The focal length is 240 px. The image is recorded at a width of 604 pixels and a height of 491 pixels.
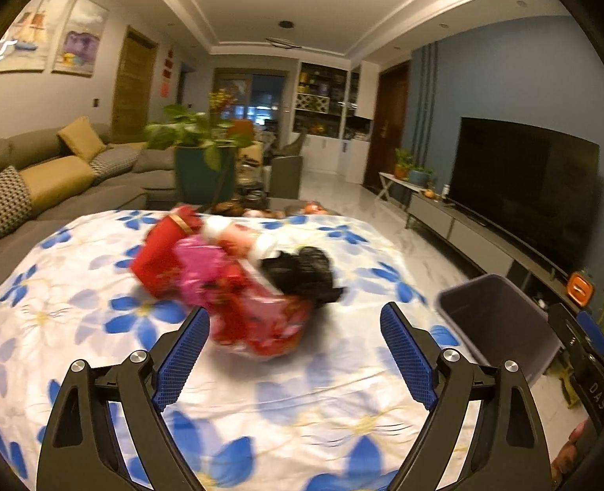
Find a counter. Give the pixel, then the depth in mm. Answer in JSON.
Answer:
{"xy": [101, 348], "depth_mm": 158}

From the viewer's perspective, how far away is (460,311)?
0.385m

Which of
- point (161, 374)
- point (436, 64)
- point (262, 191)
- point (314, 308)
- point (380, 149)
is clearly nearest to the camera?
point (161, 374)

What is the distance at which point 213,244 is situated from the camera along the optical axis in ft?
0.845

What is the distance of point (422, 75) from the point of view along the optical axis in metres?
2.284

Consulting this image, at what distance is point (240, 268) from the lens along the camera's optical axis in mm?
191

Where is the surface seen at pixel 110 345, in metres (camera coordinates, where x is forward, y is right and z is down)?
(0.165, -0.189, 0.100)

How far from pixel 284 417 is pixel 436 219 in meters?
2.073

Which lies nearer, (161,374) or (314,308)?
(161,374)

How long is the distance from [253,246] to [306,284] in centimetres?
8.4

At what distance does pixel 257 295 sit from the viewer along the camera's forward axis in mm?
188

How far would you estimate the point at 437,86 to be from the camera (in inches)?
81.13

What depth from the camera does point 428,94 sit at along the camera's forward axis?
7.390ft

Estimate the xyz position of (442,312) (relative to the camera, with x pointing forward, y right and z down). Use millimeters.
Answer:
(305, 210, 100)

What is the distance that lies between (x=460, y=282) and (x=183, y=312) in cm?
177.3

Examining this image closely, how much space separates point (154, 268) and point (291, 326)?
16.0 centimetres

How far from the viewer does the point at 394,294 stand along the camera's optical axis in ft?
0.940

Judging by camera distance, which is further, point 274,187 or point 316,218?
point 274,187
